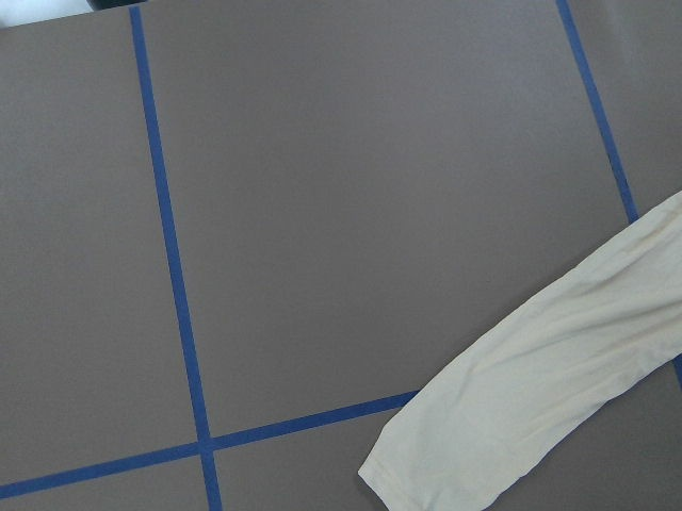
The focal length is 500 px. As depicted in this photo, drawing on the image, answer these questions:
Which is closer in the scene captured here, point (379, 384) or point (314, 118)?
point (379, 384)

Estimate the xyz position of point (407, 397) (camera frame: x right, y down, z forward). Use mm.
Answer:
(54, 114, 407)

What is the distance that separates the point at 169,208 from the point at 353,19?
0.243 meters

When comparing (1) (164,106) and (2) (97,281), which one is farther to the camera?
(1) (164,106)

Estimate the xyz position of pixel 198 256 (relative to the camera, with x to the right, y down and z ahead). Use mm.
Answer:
(-121, -2, 420)

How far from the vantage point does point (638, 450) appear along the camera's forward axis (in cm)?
40.6

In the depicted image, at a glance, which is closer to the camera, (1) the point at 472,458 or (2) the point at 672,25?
(1) the point at 472,458

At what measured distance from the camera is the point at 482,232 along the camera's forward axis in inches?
17.04

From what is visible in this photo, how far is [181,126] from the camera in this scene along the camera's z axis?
44.0 centimetres

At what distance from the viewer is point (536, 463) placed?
0.395 m

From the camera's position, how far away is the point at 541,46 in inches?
18.34

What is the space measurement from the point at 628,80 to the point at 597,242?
161 millimetres

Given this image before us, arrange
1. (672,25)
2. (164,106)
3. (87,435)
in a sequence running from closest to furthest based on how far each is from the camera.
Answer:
(87,435)
(164,106)
(672,25)

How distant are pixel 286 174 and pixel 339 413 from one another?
0.209 meters

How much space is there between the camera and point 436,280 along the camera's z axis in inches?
16.69

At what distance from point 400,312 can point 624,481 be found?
0.747 ft

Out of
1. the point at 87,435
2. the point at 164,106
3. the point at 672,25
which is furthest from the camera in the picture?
the point at 672,25

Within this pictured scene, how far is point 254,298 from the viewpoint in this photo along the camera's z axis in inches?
16.38

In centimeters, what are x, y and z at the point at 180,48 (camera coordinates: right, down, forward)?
(-14.7, -19.2, 45.3)

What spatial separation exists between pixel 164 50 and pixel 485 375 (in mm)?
402

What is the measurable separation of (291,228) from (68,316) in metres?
0.197

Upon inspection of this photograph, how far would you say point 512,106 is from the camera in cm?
45.4

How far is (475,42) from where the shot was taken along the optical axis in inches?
18.28
